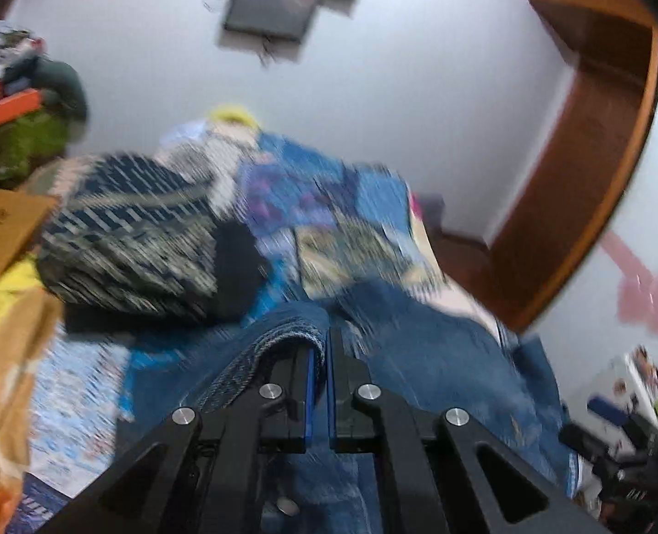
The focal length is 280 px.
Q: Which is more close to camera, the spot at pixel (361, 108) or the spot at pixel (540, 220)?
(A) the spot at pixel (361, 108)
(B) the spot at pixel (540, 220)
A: (A) the spot at pixel (361, 108)
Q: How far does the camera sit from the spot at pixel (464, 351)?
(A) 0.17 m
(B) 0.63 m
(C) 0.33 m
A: (C) 0.33 m
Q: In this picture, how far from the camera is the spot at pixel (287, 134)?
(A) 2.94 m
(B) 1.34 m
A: (B) 1.34 m
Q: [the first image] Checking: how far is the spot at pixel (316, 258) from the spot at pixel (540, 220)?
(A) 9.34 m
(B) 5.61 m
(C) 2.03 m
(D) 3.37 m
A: (C) 2.03 m
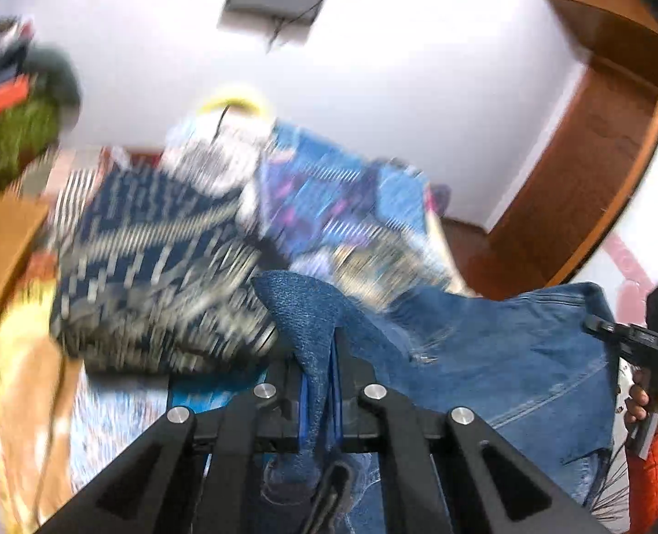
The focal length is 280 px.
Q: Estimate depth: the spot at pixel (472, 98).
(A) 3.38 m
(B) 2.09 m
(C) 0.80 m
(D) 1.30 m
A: (D) 1.30 m
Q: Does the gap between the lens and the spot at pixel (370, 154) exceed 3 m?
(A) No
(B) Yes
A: (A) No
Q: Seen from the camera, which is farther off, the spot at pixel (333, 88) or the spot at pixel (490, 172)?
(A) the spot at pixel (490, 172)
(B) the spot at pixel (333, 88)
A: (A) the spot at pixel (490, 172)
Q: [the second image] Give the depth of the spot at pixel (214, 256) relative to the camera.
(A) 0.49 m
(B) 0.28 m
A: (B) 0.28 m
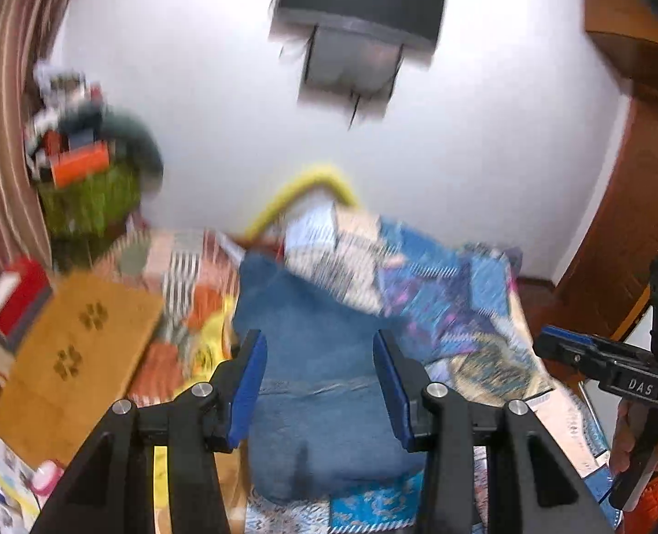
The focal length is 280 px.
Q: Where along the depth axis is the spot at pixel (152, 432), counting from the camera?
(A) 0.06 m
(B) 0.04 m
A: (A) 0.06 m
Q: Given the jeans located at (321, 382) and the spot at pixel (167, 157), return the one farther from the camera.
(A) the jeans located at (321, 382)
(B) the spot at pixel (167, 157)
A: (B) the spot at pixel (167, 157)
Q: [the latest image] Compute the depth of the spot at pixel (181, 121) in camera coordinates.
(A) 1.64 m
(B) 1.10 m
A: (B) 1.10 m
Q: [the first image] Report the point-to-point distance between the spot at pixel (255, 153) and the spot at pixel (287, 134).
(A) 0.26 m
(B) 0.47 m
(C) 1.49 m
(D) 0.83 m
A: (D) 0.83 m
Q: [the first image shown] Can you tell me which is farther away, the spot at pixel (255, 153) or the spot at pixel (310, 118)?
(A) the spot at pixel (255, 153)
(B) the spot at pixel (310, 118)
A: (B) the spot at pixel (310, 118)
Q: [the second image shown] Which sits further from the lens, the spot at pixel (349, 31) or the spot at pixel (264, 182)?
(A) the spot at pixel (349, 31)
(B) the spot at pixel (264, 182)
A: (A) the spot at pixel (349, 31)
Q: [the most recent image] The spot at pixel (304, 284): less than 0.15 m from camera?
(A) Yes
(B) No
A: (B) No
